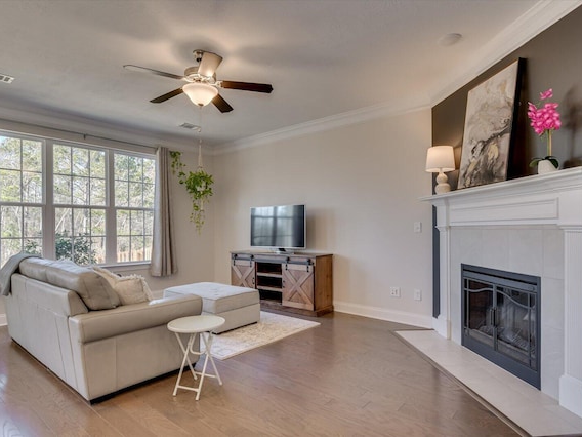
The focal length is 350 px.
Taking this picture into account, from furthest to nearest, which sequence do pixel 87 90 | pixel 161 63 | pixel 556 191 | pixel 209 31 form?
pixel 87 90 > pixel 161 63 > pixel 209 31 > pixel 556 191

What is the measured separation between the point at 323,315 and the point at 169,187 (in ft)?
10.8

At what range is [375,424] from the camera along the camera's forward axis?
7.02 ft

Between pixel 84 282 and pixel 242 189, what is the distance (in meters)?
4.07

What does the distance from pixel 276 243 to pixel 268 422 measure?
129 inches

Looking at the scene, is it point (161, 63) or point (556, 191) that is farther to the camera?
point (161, 63)

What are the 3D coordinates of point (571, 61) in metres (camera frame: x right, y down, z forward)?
(1.84, -1.03, 2.31)

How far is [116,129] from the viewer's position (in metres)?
5.39

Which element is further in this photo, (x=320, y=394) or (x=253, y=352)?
(x=253, y=352)

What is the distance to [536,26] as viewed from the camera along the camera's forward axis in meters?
2.57

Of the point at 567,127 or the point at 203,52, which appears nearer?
the point at 567,127

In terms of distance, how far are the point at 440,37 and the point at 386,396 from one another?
2823 millimetres

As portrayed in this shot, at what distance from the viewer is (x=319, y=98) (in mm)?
4235

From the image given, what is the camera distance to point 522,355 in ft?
8.86

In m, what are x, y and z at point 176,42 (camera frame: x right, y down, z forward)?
(-0.95, -1.46, 2.93)

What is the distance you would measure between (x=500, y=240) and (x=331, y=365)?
177 centimetres

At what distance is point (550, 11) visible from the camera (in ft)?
7.94

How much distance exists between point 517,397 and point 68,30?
4274mm

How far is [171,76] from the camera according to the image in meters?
2.79

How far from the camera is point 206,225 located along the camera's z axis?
6.64 metres

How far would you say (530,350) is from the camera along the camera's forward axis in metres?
2.61

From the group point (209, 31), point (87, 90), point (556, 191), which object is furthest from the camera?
point (87, 90)

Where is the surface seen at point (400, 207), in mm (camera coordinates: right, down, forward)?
(1362, -134, 4391)
